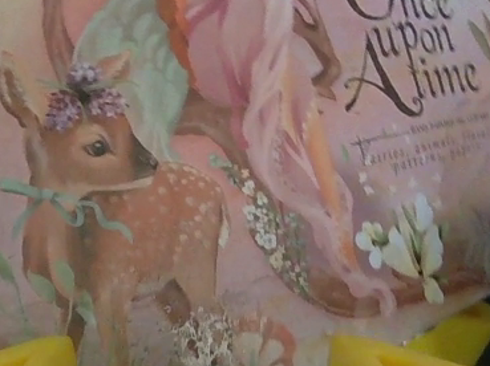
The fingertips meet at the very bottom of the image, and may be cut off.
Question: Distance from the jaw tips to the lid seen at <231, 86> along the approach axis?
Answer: approx. 2.2 in

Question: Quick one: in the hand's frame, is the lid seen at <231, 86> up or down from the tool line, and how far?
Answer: up 1.3 in

